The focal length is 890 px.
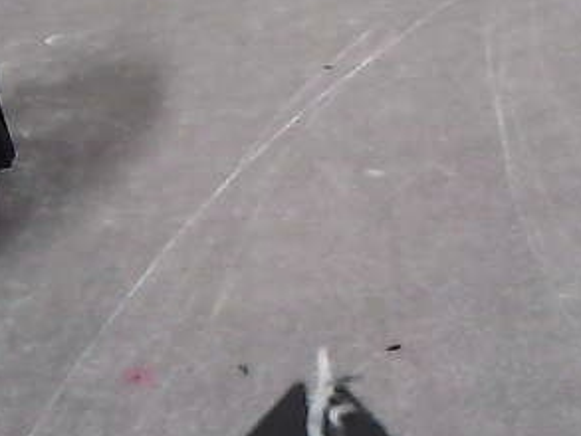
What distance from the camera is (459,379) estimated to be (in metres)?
0.294

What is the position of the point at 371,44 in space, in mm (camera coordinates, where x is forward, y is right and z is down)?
(532, 49, -103)

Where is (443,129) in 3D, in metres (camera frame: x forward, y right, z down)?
(0.437, 0.075, -0.043)

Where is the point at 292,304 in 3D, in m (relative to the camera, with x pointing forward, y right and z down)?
(0.335, 0.001, 0.032)

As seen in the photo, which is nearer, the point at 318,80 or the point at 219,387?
the point at 219,387

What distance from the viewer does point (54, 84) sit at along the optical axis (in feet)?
1.720

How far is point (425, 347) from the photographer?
1.013 ft

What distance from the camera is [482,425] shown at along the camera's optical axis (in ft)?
0.906

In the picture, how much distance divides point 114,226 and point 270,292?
8.8 centimetres

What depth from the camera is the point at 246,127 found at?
45.8 cm

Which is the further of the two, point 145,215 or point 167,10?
point 167,10

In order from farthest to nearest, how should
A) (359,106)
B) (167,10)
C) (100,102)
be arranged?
(167,10) > (100,102) > (359,106)

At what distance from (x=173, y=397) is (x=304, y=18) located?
338 millimetres

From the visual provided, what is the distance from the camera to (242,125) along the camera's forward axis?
0.461 meters

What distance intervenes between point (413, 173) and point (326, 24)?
0.193 meters

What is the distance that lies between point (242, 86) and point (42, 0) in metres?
0.224

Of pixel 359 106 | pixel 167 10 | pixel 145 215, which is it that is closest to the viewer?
pixel 145 215

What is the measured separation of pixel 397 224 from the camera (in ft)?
1.222

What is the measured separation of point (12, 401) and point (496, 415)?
0.161 meters

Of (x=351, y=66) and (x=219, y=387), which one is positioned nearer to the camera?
(x=219, y=387)

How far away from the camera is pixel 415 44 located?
20.73 inches

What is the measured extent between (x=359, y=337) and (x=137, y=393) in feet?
0.259

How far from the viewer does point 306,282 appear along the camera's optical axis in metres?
0.346
